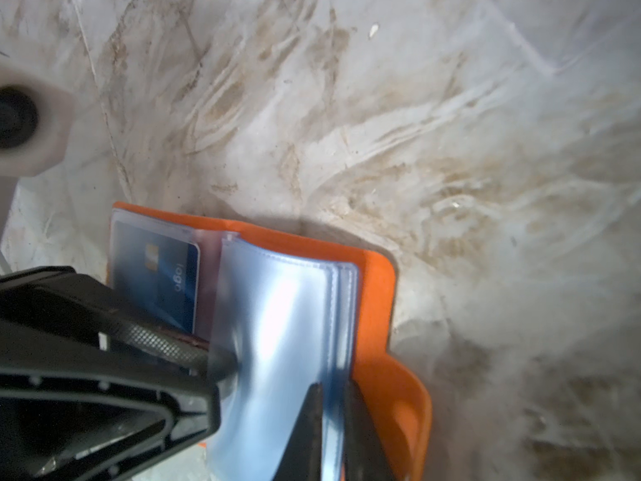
**Question:** How far into the scene is the spot at (266,151), counting from the camera? Answer in centimeters.
**Answer:** 11.7 centimetres

**Question:** What depth would a depth sensor at the camera report for the spot at (169,446)? Answer in centimeters.
**Answer:** 9.0 centimetres

**Question:** Given the spot at (611,165) and the spot at (414,97), return the one closer to the camera.
**Answer:** the spot at (611,165)

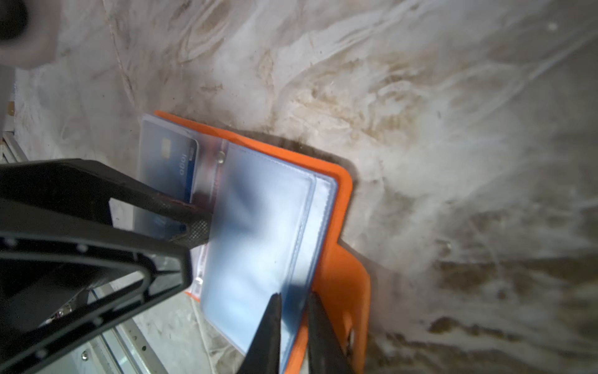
**Question:** How far into the scene is the spot at (87,71), counting from the camera? Answer in centimeters.
**Answer:** 20.4 centimetres

**Question:** What depth would a depth sensor at the camera report for the spot at (239,261)? Answer in centimeters.
**Answer:** 10.7 centimetres

**Question:** Given the spot at (225,148) and the spot at (459,249), return the one closer to the camera.
**Answer:** the spot at (459,249)

